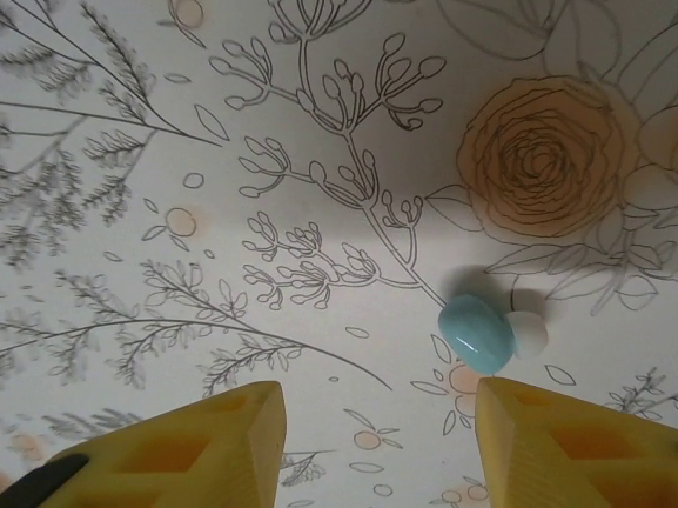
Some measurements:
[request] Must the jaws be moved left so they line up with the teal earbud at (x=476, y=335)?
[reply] No.
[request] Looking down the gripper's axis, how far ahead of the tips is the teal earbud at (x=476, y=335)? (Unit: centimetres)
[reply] Still 2cm.
